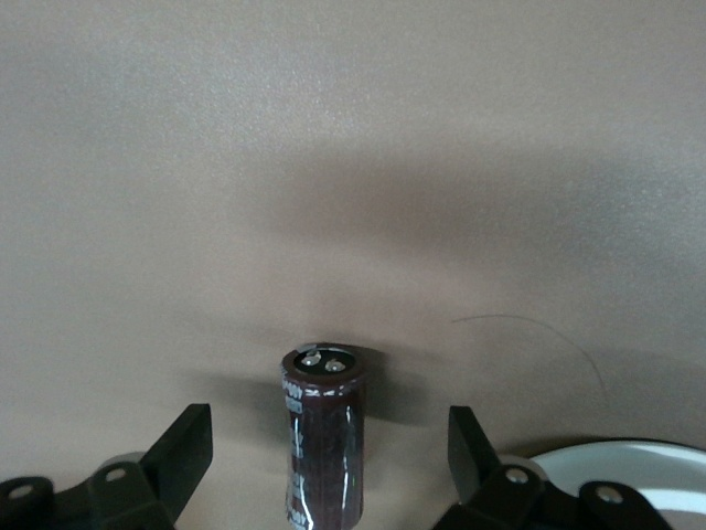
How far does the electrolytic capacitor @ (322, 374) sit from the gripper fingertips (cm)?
The gap between the jaw tips and the electrolytic capacitor @ (322, 374) is about 3.7 centimeters.
